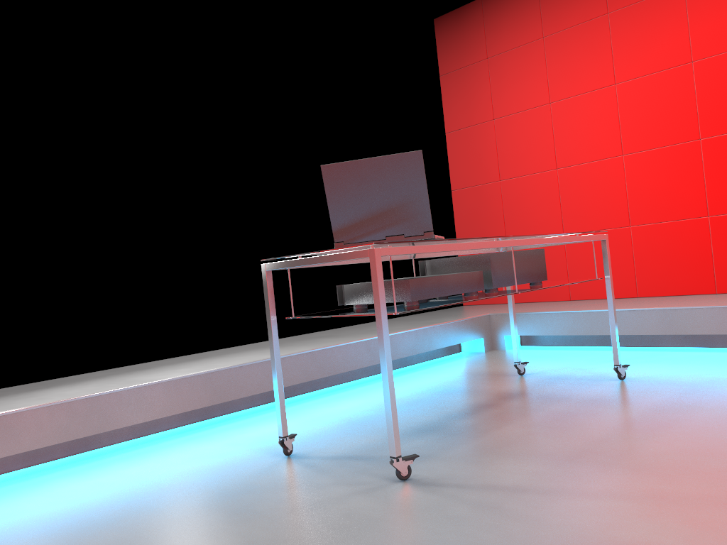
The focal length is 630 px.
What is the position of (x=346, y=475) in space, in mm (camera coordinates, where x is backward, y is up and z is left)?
(-1912, -618, 53)

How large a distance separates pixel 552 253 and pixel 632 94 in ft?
4.13

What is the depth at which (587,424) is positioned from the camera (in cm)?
220

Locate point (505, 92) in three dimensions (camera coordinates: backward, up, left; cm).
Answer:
(-501, 143, -113)

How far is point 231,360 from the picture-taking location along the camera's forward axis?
123 inches

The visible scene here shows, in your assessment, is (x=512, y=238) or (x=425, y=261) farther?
(x=425, y=261)

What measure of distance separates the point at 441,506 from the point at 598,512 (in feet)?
1.22

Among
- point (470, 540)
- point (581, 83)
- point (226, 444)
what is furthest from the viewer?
point (581, 83)

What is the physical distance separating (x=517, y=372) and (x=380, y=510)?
1917mm

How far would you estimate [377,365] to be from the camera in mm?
3794

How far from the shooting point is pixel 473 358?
4.05 metres

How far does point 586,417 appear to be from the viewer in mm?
2301

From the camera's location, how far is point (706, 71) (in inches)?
157

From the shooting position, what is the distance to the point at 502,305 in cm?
501

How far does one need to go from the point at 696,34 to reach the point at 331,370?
3152mm

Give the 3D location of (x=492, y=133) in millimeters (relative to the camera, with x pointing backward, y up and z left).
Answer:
(-5125, 1130, -1049)

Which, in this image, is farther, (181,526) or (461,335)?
(461,335)

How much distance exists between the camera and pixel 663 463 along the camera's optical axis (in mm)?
1734

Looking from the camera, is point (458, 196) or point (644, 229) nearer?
point (644, 229)

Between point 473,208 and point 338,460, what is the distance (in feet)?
11.7

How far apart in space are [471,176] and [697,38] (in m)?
1.90

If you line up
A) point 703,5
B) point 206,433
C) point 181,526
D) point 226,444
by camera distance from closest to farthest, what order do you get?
point 181,526, point 226,444, point 206,433, point 703,5

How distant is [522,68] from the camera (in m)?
4.90
